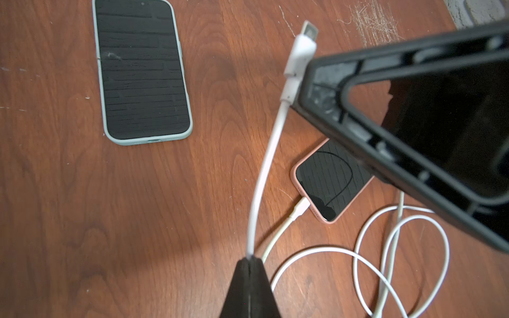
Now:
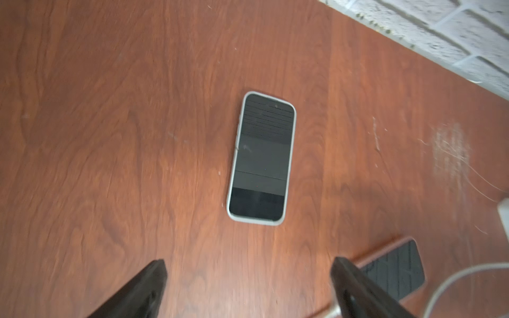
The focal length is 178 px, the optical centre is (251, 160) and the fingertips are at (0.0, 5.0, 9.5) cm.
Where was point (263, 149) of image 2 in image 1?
[138, 53]
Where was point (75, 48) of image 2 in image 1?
out of view
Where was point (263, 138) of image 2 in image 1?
[135, 42]
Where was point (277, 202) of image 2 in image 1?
[178, 110]
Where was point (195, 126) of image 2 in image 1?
[33, 49]
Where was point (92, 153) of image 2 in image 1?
out of view
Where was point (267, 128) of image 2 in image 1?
[138, 30]
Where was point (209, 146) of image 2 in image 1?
[63, 69]
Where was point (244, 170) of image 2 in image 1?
[121, 86]
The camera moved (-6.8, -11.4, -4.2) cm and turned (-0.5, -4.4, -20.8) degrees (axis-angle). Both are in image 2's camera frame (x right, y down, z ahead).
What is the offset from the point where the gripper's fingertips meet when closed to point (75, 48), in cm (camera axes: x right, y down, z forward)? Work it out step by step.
Match in image 1: out of view, so can't triangulate
Depth by eye ~ 18.2 cm
Right of the camera ~ -18.0 cm
Down from the camera ~ -10.8 cm
From the fingertips = (right, down, depth) - fingertips = (-18.0, -10.8, 18.2) - (0.0, 5.0, 9.5) = (-18.0, -15.8, 8.7) cm
Would closing now pinch that exact spot? no
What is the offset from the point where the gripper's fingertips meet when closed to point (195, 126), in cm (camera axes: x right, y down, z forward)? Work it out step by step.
Match in image 1: (33, 49)
Lens distortion: small
Without the rotation = (33, 49) rotated by (0.5, 4.4, 20.8) degrees = (111, -8)
Shift in y = -8 - 126 = -134 px
Pixels from centre = -8 - 160 = -168 px
Depth = (focal length * move down - pixels from centre * move ahead) / shift = (178 * (-11.4) - (-168) * (-4.2)) / (-134) = (-2029.2 - 705.6) / (-134) = -2734.8 / (-134) = 20.4 cm
Right of the camera ~ -6.4 cm
Down from the camera ~ -3.7 cm
From the fingertips = (right, down, depth) - fingertips = (-6.4, -3.7, 20.4) - (0.0, 5.0, 9.5) = (-6.4, -8.7, 10.9) cm
Would closing now pinch that exact spot? no
